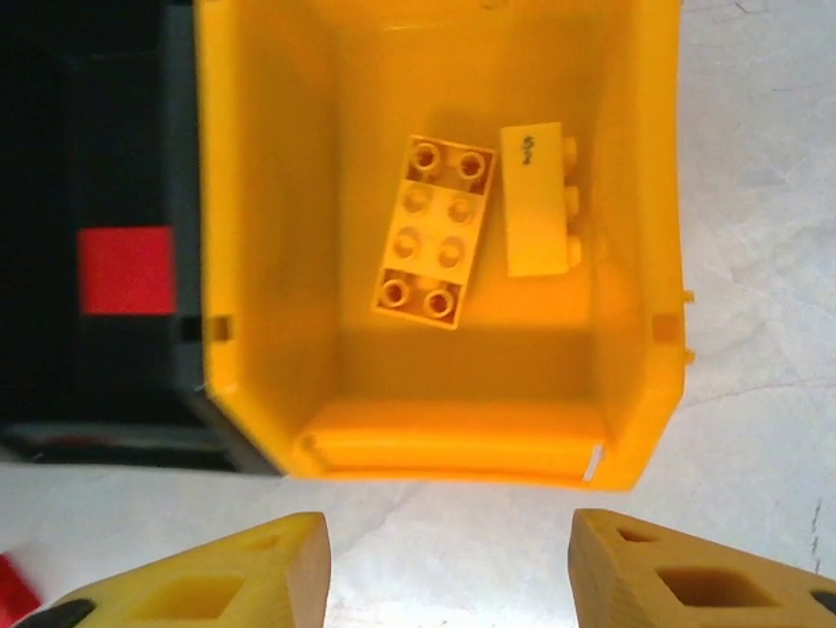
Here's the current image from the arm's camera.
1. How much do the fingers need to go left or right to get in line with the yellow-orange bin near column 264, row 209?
0.052 m left
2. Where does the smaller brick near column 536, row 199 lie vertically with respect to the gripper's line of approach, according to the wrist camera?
0.035 m up
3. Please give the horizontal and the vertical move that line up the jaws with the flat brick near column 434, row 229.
0.003 m left and 0.022 m up
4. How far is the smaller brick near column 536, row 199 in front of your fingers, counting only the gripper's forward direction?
Approx. 0.106 m
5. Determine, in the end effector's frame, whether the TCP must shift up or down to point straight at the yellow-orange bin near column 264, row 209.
Up
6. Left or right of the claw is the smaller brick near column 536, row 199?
Right
